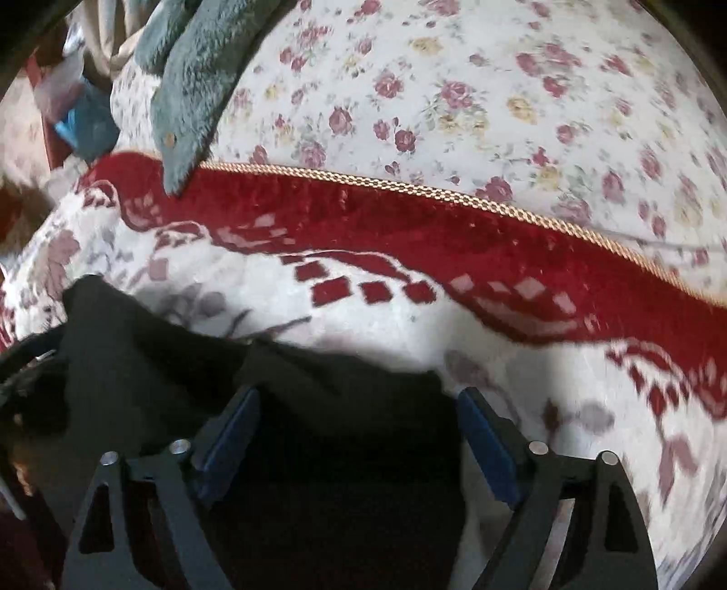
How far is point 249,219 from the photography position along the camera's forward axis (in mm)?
286

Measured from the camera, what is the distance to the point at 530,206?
19.2cm

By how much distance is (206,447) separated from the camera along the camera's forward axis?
0.227 feet

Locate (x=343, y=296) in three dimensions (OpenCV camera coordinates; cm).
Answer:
(-1.1, -1.0, 19.6)

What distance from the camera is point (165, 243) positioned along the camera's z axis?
0.297m

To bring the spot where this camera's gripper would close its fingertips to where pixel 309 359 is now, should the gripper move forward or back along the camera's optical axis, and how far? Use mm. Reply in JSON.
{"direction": "forward", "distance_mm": 24}

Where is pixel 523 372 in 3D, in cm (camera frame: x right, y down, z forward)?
(9.9, 3.7, 14.4)

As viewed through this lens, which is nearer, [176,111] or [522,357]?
[522,357]

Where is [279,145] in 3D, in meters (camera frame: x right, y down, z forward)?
(-0.087, -0.179, 0.255)

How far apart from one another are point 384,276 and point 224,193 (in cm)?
24.1

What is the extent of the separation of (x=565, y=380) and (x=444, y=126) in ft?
0.705

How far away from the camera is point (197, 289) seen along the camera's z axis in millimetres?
216

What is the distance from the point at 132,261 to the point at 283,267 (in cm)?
27.3

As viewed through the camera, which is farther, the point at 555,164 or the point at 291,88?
the point at 291,88

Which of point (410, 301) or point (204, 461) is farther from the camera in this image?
point (410, 301)

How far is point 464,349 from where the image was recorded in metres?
0.161

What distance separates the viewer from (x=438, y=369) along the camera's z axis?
15.4 cm

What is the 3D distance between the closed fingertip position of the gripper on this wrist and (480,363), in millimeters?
76

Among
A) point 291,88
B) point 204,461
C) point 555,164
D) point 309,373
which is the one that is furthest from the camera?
point 291,88

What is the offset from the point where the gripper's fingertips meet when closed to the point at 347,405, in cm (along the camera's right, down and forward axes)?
(-0.7, 0.9, -0.1)

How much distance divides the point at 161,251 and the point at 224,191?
11.3 centimetres

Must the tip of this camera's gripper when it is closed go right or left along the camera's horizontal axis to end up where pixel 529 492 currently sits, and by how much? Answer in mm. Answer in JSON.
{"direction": "right", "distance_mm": 45}

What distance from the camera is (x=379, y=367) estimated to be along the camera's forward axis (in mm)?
153

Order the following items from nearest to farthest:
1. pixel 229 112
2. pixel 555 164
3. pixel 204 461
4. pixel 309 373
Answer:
1. pixel 204 461
2. pixel 309 373
3. pixel 555 164
4. pixel 229 112

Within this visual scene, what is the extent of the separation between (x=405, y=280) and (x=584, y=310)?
0.487 ft

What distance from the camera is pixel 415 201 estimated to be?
23.1 cm

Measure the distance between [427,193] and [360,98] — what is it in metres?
0.113
